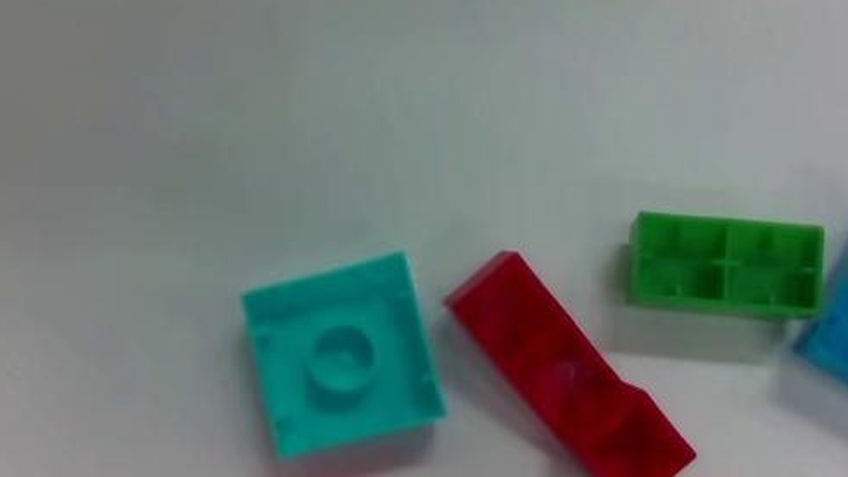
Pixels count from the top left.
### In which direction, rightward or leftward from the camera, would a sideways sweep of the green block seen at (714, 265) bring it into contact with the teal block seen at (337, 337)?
leftward

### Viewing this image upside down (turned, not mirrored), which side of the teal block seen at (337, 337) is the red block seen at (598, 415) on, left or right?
left

